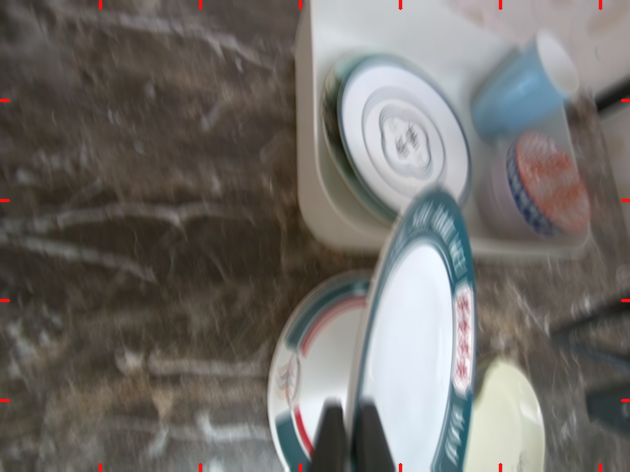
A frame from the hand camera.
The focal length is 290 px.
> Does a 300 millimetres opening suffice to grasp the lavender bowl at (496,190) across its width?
yes
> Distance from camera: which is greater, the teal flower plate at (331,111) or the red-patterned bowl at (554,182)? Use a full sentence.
Of the teal flower plate at (331,111) and the red-patterned bowl at (554,182), the camera is farther from the red-patterned bowl.
